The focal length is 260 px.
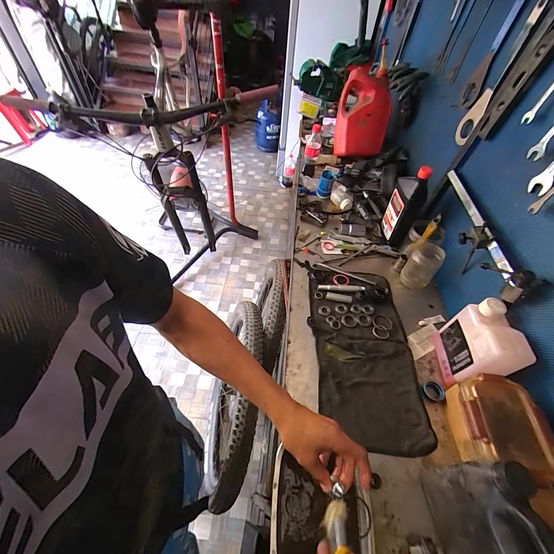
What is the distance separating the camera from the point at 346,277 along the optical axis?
2.379ft

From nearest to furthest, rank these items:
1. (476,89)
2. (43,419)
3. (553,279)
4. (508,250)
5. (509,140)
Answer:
(43,419), (553,279), (508,250), (509,140), (476,89)

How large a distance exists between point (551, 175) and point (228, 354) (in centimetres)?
62.6

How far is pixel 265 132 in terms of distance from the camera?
2.528 m

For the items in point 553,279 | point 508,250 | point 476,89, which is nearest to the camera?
point 553,279

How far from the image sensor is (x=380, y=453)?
0.478 metres

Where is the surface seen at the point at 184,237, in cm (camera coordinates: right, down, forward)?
(-43.7, -18.4, 122.4)

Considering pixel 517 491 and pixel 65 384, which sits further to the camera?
pixel 517 491

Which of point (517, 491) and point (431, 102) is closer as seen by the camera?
point (517, 491)

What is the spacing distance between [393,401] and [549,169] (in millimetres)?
504

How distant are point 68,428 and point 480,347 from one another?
0.595 metres

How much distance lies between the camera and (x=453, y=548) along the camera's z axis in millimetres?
383

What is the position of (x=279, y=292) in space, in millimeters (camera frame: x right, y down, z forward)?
(8, 52, 894)

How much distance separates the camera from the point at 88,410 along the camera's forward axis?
0.217 meters

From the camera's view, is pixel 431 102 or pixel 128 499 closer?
pixel 128 499

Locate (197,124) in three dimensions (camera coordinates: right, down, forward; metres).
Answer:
(-0.751, -1.450, 2.473)

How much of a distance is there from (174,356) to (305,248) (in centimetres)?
99.4

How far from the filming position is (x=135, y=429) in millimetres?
283

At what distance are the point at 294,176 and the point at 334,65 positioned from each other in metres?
0.840

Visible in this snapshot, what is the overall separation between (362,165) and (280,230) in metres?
1.114

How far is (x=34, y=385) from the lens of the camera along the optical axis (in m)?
0.175

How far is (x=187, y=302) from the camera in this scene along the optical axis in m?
0.408

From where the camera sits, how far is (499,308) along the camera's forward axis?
1.591 ft
